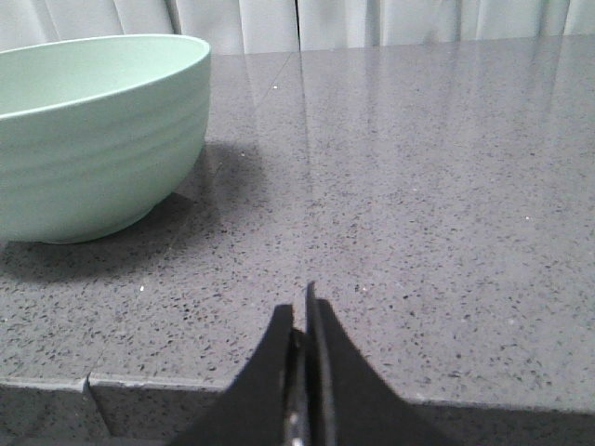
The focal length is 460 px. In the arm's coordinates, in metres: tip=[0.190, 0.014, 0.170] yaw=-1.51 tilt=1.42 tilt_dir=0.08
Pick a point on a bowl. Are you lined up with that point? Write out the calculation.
Bowl: pixel (94, 140)
Where the gripper would land if it went straight down: below the image
Gap right in the image ≈ -0.094 m
Gap up in the image ≈ 0.114 m
Image right, in the arm's axes = (cos(yaw), sin(yaw)) = (cos(-1.51), sin(-1.51)) = (0.061, -0.998)
Image up, in the arm's axes = (-sin(yaw), cos(yaw)) = (0.998, 0.061)
Move = gap right × image right + gap up × image up = -0.094 × (0.061, -0.998) + 0.114 × (0.998, 0.061) = (0.108, 0.101) m
Goal = tip + move = (0.190, 0.014) + (0.108, 0.101) = (0.298, 0.115) m
Length of the move = √(0.108² + 0.101²) = 0.148 m
Lined up (within 0.02 m)? 0.148 ≥ 0.02, so no
